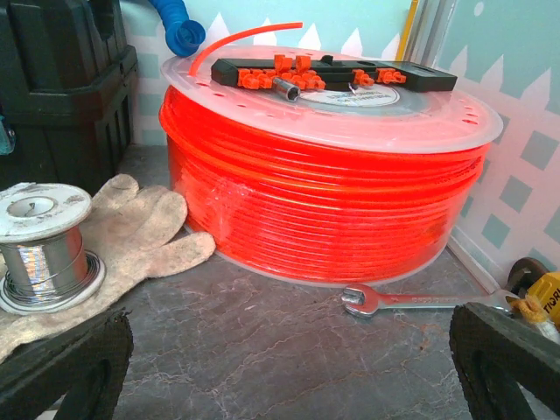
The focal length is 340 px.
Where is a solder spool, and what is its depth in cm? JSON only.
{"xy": [53, 275], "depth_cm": 21.0}
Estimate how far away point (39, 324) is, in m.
0.195
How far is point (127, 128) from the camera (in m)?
0.407
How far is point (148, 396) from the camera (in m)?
0.183
